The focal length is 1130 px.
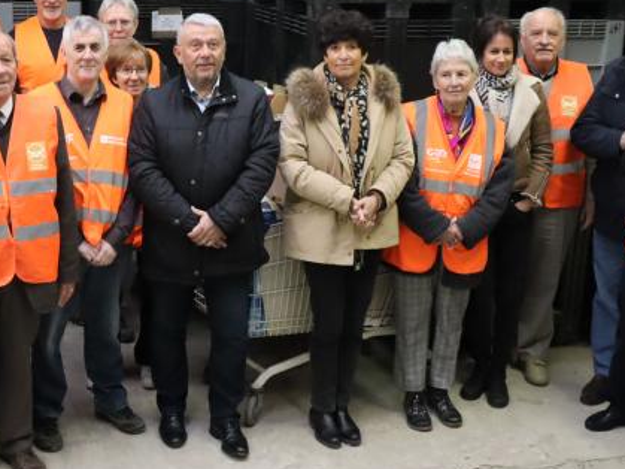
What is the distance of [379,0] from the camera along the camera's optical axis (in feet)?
21.6

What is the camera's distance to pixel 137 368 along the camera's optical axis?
6080mm

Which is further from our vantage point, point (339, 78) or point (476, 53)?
point (476, 53)

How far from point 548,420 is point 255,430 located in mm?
1452

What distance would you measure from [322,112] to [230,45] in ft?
9.33

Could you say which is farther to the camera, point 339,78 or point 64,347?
point 64,347

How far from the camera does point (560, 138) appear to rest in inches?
232

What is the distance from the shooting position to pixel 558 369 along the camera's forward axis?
20.9 ft

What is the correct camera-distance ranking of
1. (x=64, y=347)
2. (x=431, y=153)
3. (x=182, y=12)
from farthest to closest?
(x=182, y=12) > (x=64, y=347) > (x=431, y=153)

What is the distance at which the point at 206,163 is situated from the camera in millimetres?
4814

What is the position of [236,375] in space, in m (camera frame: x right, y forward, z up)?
(-0.35, 5.23, -0.65)

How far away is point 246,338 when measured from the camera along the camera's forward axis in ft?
17.0

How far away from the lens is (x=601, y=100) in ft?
18.6

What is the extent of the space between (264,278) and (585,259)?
214 cm

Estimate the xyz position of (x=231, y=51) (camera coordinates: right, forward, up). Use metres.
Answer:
(-0.55, 7.72, 1.26)

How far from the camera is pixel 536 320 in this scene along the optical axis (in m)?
6.20

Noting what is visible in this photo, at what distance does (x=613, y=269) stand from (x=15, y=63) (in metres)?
3.18

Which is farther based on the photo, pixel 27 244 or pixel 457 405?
pixel 457 405

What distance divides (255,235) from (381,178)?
623mm

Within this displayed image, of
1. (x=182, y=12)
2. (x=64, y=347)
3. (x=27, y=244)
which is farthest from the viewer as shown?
(x=182, y=12)

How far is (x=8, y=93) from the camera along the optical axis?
4.40 meters

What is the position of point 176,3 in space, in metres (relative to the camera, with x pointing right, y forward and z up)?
(-0.91, 7.45, 1.54)

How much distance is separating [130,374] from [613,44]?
3645 mm
